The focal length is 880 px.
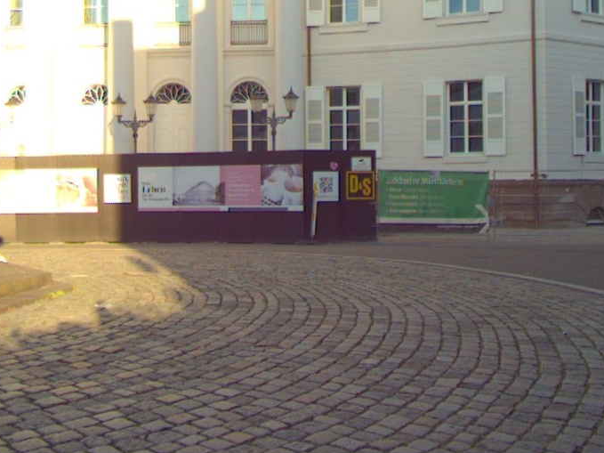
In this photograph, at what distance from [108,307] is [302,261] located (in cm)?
562

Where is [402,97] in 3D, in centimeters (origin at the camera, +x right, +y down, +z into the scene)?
(375, -474, 3373)

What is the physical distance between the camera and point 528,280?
12.0 m

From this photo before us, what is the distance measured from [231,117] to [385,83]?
19.9 ft

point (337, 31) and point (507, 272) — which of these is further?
point (337, 31)

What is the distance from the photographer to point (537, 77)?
31.9m

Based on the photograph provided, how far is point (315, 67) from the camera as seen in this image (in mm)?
34385

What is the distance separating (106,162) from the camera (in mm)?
25524

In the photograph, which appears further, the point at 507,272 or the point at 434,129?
the point at 434,129

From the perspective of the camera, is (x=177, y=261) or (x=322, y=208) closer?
(x=177, y=261)

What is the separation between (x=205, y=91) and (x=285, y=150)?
264 inches

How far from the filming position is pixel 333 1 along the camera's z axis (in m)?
38.6

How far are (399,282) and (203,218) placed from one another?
14.6 m

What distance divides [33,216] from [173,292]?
17098mm

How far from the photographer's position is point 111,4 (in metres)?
29.8

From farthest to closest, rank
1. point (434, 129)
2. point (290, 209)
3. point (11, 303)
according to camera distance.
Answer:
point (434, 129)
point (290, 209)
point (11, 303)

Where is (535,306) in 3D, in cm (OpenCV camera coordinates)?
(249, 82, 985)

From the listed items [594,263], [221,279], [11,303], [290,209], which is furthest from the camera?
[290,209]

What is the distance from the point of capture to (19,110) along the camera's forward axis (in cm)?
3380

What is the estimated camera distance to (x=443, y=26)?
109 ft

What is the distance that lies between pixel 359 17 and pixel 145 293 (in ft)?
85.5

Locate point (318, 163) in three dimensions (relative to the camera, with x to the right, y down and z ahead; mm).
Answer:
(431, -1718, 24753)

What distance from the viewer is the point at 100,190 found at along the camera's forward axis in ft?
83.9
